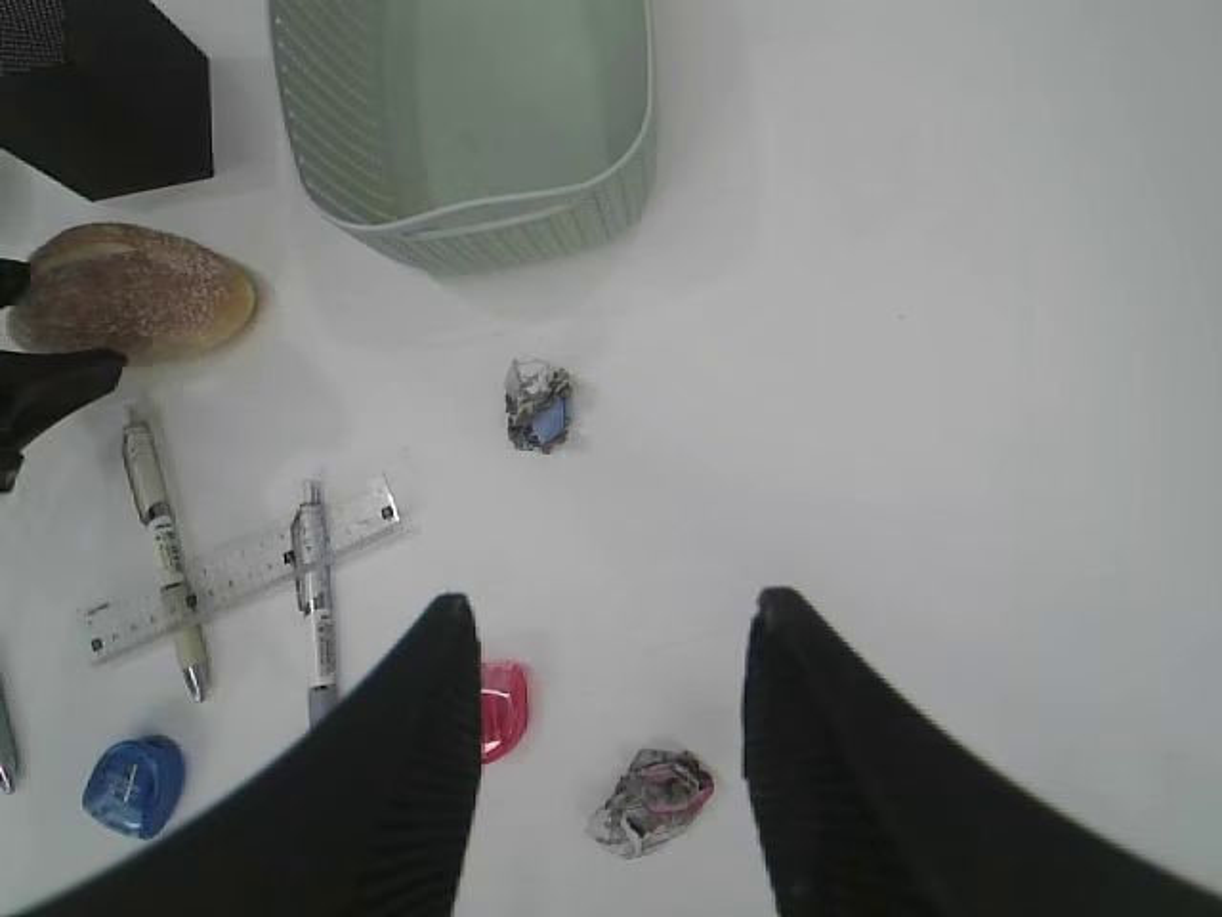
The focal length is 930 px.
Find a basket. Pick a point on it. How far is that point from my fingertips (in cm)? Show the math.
Where the fingertips would meet: pixel (605, 618), depth ≈ 12.1 cm
Basket: pixel (472, 134), depth ≈ 47.5 cm
Forward = object depth − fingertip depth = 47.5 − 12.1 = 35.4 cm
Right of the fingertips ≈ -7.0 cm
Down from the fingertips ≈ -17.0 cm
Distance = √(forward² + right² + down²) = √(35.4² + (-7.0)² + (-17.0)²) = 39.9 cm
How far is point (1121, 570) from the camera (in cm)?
38.9
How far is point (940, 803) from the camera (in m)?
0.073
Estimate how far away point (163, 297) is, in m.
0.428
